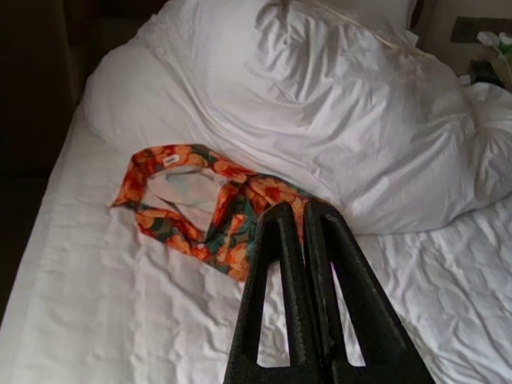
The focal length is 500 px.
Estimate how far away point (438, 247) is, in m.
1.03
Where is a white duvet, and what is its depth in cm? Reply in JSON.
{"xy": [252, 74], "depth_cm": 96.7}
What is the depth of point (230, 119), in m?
1.04
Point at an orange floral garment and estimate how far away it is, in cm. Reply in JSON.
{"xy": [252, 192], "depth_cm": 95.3}
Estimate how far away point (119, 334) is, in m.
0.81
